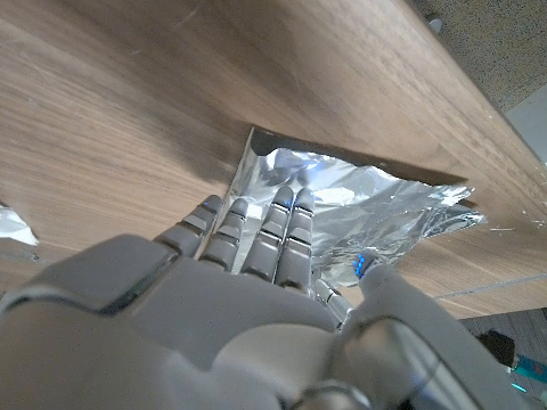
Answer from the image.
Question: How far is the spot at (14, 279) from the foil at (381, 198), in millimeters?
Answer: 612 millimeters

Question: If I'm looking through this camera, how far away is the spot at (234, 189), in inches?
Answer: 8.2 inches

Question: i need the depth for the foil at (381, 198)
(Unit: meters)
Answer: 0.212 meters

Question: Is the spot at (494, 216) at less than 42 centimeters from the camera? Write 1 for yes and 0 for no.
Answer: 1

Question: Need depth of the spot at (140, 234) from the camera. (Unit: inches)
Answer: 11.6 inches

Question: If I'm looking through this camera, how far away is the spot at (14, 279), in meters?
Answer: 0.443 meters

